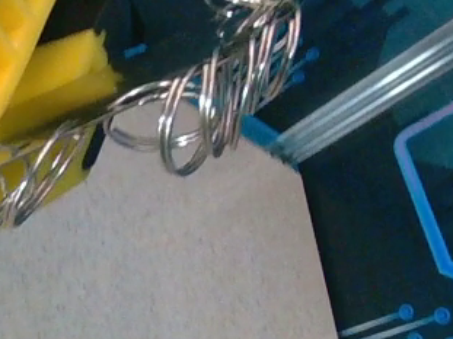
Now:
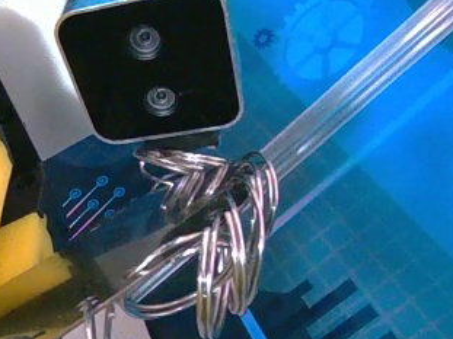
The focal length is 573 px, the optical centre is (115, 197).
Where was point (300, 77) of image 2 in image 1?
out of view
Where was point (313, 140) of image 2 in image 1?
out of view
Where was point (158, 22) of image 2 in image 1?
moved
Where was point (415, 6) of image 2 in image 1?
out of view
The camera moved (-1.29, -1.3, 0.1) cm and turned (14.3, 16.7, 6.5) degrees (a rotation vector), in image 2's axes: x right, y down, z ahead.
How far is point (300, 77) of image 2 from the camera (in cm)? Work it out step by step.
Same point in image 1: out of view, so can't triangulate
Depth ≈ 81.8 cm
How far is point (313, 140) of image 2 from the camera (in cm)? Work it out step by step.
Same point in image 1: out of view, so can't triangulate
Depth ≈ 86.0 cm
